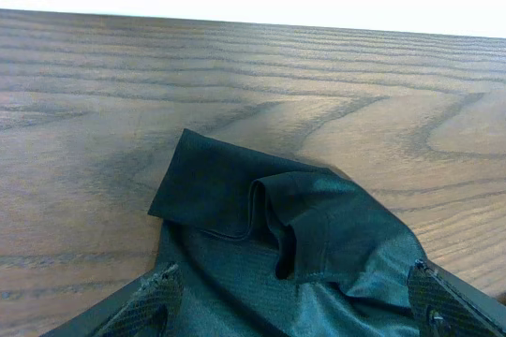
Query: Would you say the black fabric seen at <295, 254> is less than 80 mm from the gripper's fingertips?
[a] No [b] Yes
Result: [b] Yes
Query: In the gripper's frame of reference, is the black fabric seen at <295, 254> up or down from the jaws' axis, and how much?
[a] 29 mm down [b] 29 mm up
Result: [a] 29 mm down
